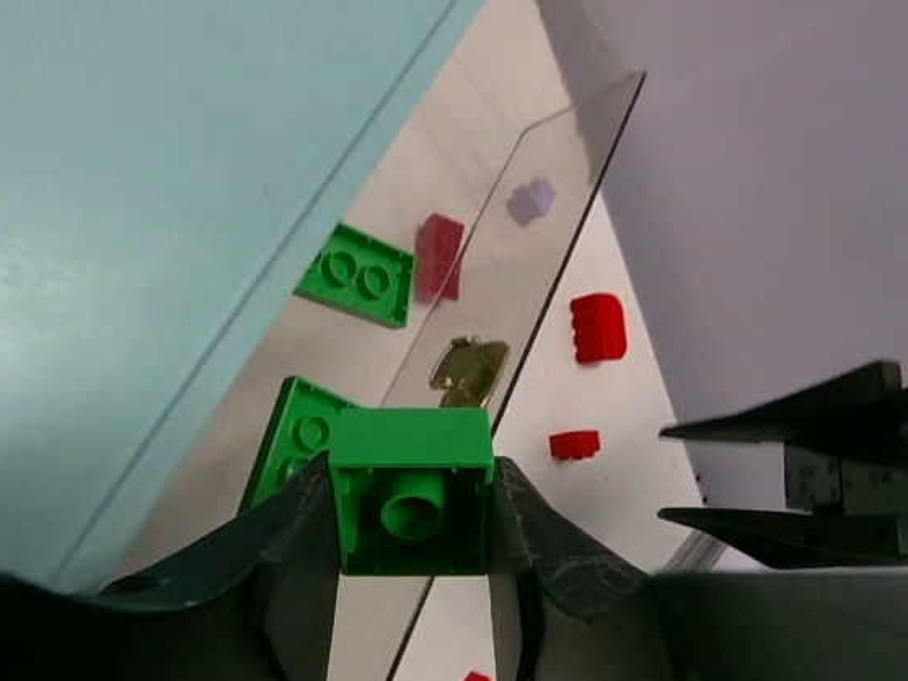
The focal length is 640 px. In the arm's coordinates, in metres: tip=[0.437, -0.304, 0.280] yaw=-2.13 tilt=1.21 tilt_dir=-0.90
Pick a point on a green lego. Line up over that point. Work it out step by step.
Green lego: at (413, 471)
Where the gripper would land: (416, 469)
Error right in the picture ≈ -0.011 m
Error up in the picture ≈ -0.002 m
Picture right, in the arm's axes = (cos(yaw), sin(yaw)) = (cos(-2.13), sin(-2.13)) = (-0.531, -0.848)
Picture up, in the arm's axes = (-sin(yaw), cos(yaw)) = (0.848, -0.531)
Move = error right · picture right + error up · picture up = -0.011 · (-0.531, -0.848) + (-0.002) · (0.848, -0.531) = (0.004, 0.010) m
Goal = tip + move = (0.437, -0.304) + (0.004, 0.010) = (0.441, -0.294) m
Distance to move = √(0.004² + 0.010²) = 0.011 m
Lined up before the move (within 0.02 m)? 0.011 < 0.02, so yes
